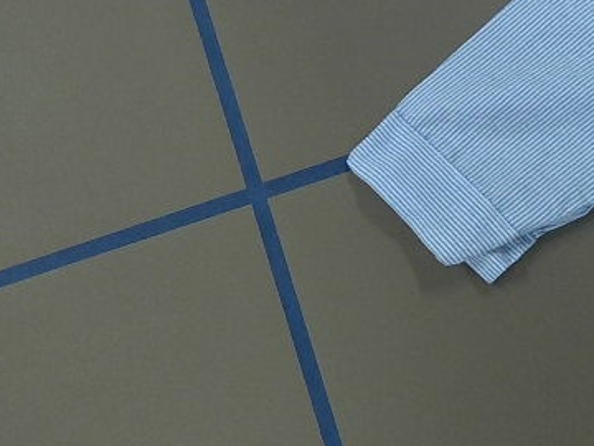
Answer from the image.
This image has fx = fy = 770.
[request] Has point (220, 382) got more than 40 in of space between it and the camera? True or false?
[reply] False
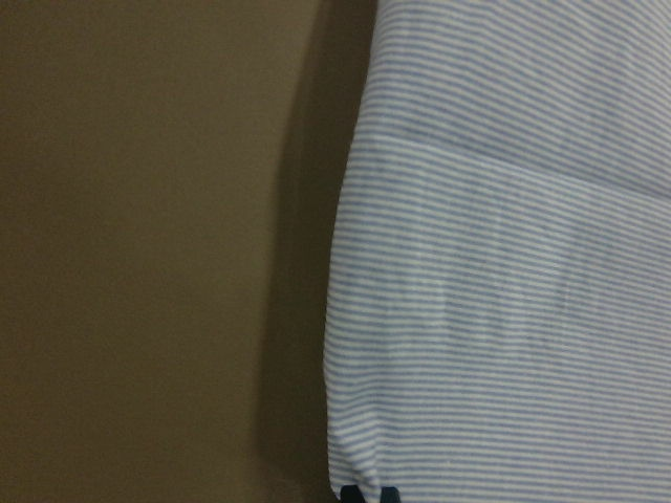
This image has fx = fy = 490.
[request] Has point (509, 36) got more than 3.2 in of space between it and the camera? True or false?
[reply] True
